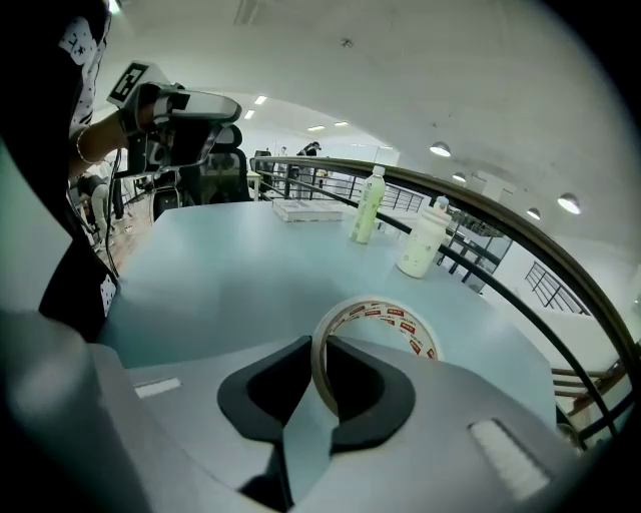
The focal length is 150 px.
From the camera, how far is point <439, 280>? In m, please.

0.363 m

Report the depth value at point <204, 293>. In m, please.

0.207 m

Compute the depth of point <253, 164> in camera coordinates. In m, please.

2.246 m

